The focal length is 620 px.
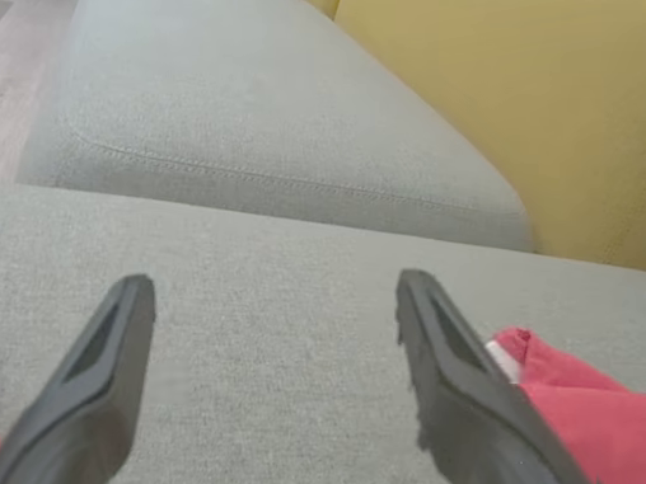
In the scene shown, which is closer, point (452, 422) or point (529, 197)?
point (452, 422)

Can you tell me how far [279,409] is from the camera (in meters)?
0.264

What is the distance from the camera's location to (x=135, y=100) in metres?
0.610

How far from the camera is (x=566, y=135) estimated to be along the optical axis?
0.770 m

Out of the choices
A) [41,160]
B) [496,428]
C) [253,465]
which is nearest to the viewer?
[496,428]

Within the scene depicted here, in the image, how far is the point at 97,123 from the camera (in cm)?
57.1

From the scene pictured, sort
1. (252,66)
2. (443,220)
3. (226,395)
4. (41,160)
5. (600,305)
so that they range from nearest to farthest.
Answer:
(226,395) → (600,305) → (41,160) → (443,220) → (252,66)

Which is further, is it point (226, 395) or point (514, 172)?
point (514, 172)

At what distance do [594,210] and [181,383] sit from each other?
60.0 centimetres

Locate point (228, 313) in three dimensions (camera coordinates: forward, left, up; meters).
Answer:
(0.311, 0.048, -0.036)

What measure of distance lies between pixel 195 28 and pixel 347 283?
612 millimetres

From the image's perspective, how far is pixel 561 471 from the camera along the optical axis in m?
0.070

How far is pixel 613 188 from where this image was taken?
0.707 meters

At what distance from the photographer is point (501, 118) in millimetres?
891

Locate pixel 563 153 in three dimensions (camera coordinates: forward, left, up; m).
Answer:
(0.770, -0.288, 0.107)

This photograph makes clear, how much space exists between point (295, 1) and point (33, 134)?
936 mm

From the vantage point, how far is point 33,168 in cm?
57.2

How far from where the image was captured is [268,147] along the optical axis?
618 mm

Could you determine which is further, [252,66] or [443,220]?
[252,66]

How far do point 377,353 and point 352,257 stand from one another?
0.351 feet

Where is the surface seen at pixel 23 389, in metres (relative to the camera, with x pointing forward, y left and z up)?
(0.232, 0.116, -0.057)

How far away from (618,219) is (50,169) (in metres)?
0.597

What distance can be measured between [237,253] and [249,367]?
108 millimetres
